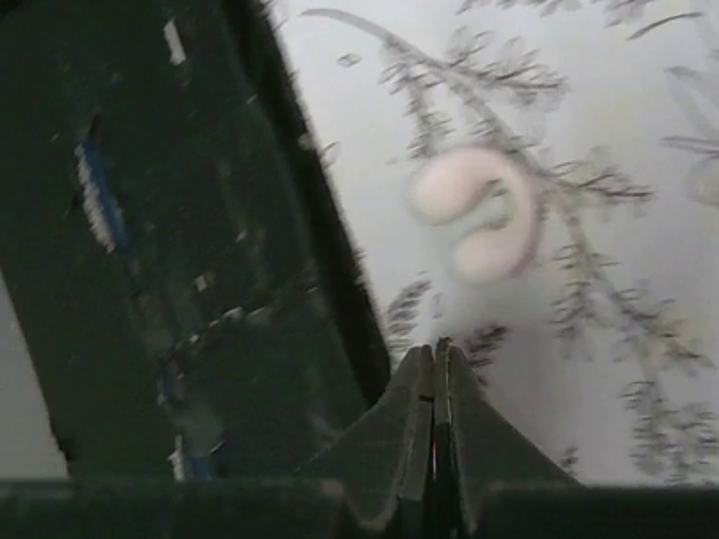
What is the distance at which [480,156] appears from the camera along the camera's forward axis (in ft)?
0.467

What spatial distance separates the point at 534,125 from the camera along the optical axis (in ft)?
0.444

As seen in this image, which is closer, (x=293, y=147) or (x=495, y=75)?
(x=495, y=75)

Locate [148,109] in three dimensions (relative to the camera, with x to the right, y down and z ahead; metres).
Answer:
(-0.057, -0.044, 0.200)

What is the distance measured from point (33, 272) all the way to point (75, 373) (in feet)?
0.116

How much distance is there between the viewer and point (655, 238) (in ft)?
0.409

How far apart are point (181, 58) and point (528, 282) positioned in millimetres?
113

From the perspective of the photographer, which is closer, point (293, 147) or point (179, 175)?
point (293, 147)

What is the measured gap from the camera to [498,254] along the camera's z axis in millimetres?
143

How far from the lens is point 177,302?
200 millimetres

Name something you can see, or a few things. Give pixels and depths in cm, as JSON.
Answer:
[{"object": "loose earbud", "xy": [475, 215], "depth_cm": 14.5}]

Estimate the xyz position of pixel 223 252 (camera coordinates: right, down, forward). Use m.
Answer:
(-0.035, -0.005, 0.191)

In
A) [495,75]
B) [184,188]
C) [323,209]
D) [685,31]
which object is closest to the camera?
[685,31]

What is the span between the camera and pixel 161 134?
0.198 metres

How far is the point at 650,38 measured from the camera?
0.398ft

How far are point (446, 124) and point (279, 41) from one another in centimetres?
5.0

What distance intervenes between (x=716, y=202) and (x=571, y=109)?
3.2cm

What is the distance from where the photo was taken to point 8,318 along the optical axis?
243mm
